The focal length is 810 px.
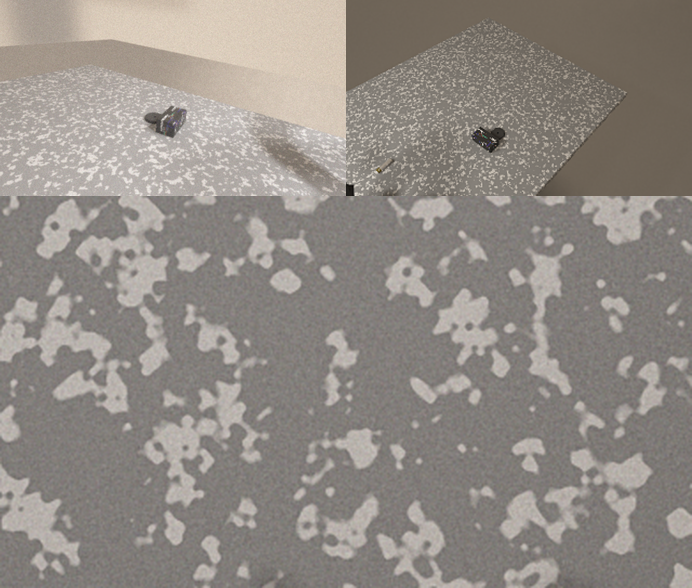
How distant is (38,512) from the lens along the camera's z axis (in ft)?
0.742

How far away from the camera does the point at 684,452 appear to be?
21.3 centimetres

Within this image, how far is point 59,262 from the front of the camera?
22.9cm

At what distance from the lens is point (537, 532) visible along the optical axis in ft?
0.705

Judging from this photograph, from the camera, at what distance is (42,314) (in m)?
0.229

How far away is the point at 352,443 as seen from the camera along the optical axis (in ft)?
0.722

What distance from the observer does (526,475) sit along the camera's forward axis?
0.216 meters

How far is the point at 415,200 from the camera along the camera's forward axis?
0.222 m

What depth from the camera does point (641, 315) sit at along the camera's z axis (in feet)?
0.706
